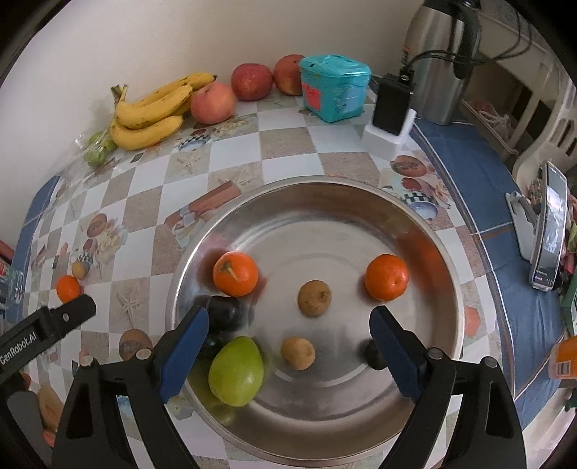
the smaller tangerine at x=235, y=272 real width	1.4 in.
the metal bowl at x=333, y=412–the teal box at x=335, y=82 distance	13.4 in.
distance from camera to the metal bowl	5.4 in.
